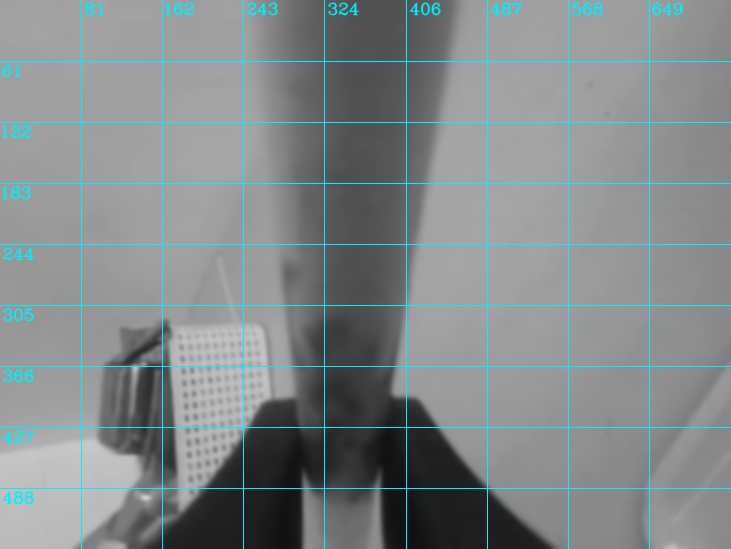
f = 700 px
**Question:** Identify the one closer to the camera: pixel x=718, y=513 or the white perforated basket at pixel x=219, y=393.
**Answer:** pixel x=718, y=513

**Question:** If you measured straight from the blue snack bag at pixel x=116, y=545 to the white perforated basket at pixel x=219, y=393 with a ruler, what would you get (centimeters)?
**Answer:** 17.2

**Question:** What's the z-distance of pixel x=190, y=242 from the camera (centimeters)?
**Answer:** 71.0

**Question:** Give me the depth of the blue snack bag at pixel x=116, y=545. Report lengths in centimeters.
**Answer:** 62.8

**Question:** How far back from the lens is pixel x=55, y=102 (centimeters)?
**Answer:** 50.4

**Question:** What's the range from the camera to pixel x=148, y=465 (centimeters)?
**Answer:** 62.4

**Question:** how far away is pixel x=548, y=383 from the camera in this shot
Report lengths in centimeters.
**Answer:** 34.7

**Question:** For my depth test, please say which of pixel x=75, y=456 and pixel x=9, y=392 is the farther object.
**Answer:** pixel x=75, y=456

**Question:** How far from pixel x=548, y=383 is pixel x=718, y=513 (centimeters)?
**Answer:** 9.2

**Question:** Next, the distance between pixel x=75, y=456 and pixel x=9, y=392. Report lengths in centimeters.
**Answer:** 21.7

